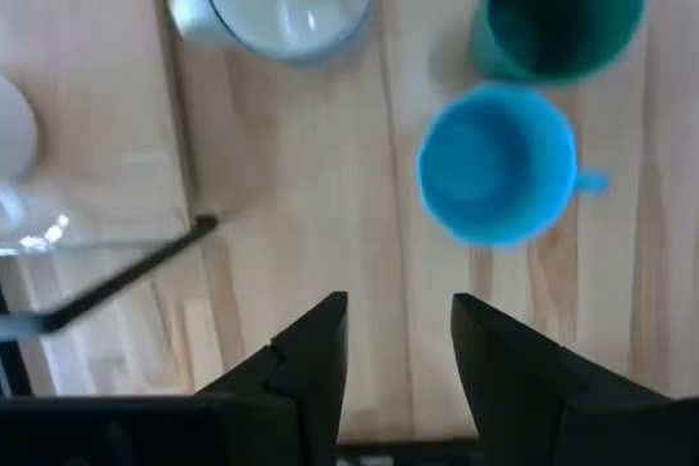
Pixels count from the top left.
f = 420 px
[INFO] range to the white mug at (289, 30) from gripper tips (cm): 17
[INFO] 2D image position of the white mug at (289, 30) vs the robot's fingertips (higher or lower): higher
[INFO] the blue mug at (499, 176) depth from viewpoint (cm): 32
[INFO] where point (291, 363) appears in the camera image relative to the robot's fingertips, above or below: below
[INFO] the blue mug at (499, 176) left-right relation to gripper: right
